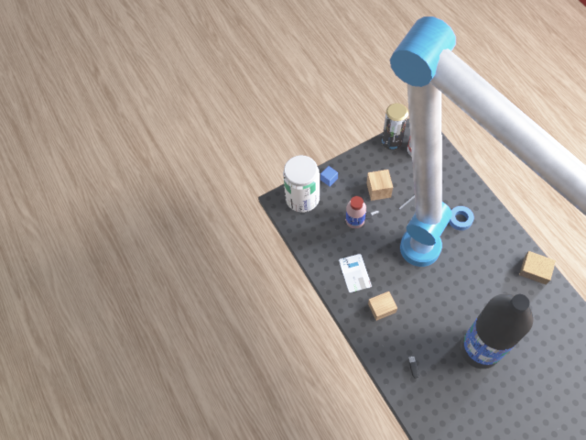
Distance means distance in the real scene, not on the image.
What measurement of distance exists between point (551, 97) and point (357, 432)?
166.0cm

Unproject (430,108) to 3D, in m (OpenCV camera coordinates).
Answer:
(0.224, -0.181, 1.004)

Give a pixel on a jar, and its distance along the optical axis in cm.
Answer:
[301,183], 140.5 cm

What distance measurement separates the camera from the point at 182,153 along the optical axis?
2653 mm

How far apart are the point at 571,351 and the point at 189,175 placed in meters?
1.70

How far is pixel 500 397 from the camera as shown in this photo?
1308mm

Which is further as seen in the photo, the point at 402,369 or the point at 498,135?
the point at 402,369

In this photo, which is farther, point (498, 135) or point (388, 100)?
point (388, 100)

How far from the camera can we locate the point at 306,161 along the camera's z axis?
4.688 ft

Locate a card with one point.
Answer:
(354, 273)

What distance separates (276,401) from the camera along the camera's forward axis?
2.17 metres

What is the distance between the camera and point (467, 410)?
1299 mm

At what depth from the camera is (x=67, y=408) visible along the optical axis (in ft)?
7.18

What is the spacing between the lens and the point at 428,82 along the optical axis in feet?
3.04

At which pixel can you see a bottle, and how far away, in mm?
(496, 330), 1131 mm

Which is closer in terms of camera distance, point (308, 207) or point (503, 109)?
point (503, 109)

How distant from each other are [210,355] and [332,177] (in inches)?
40.08

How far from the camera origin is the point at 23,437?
2.15m

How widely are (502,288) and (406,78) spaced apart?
674 mm

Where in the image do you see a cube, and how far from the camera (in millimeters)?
[329, 176], 1534 millimeters

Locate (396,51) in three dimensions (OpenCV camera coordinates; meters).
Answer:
(0.152, -0.248, 0.911)
